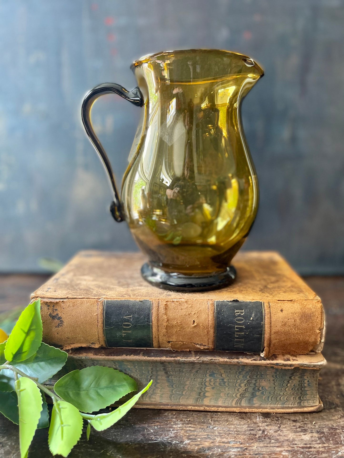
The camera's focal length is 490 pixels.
So how far away from us is the pitcher rim at pixel (181, 51) in this picture? Measure in centimetres. Digits only. -> 37.2
Range to the worn leather book cover at pixel (181, 317)? Measure in centimetres. Digits only. -> 39.0
What is the distance between the camera and the pitcher base at pixel (187, 280)? Measure in centimetres. Digits only. -> 42.0
Give me the range from the camera to the amber glass pitcher at pixel (186, 165). Measure in centimetres. Digits only. -> 39.3
what's the real distance the amber glass pitcher at pixel (186, 165) to the worn leather book cover at pixel (181, 317)
Measure in centimetres. Digits only. -> 12.1
Give the depth of the green leaf at pixel (94, 387) relative to the camera. Measure in centimetres. Digits only. -> 36.8
Depth reading at the spot at pixel (233, 236)? Measure in centimetres. Digits only. -> 42.4
